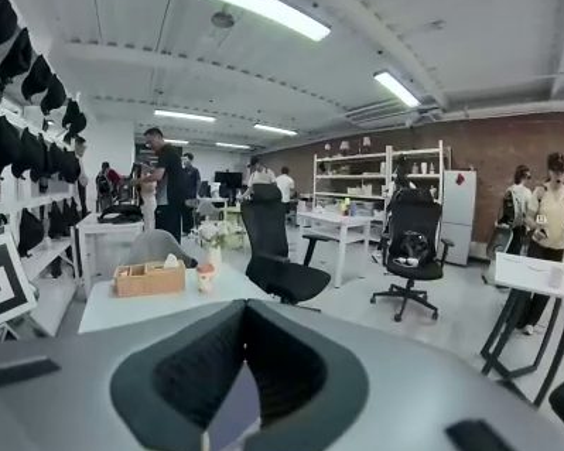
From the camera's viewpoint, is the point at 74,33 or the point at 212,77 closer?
the point at 74,33

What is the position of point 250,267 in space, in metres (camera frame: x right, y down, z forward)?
(-0.240, 0.338, 1.677)

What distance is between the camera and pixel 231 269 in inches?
46.27

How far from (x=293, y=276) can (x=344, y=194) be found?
352.9 cm

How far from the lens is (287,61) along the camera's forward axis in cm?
253.8

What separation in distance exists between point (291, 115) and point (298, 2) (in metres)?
3.350

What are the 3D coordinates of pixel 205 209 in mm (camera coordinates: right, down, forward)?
(-1475, -285, 3965)

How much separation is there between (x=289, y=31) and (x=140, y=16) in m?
1.676

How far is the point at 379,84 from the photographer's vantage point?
3.022m

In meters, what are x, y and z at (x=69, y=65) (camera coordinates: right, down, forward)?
(-2.978, -2.245, 1.625)

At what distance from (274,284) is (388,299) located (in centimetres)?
148.3

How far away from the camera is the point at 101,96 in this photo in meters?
2.899

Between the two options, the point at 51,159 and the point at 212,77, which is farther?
the point at 212,77

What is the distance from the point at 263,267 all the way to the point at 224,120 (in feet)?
14.871

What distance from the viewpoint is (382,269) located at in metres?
3.091

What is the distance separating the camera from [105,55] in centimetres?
164.4

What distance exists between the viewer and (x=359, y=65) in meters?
2.556

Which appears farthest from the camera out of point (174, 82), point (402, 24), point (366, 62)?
point (174, 82)

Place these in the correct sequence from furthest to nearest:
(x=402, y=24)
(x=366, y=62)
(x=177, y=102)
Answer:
1. (x=177, y=102)
2. (x=366, y=62)
3. (x=402, y=24)

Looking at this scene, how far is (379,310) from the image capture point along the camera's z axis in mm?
2053

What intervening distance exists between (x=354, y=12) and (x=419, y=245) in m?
2.263

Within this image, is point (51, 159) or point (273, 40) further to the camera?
point (273, 40)

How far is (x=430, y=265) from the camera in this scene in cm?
192.9
